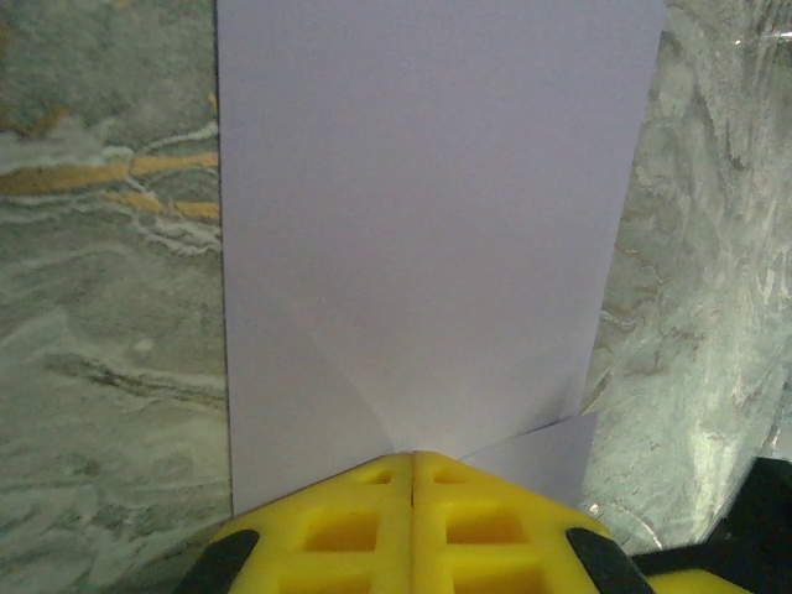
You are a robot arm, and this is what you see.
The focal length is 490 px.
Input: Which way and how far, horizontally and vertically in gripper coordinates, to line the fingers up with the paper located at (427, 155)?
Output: right 0.3cm / up 5.9cm
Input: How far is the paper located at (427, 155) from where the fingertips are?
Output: 6.0cm
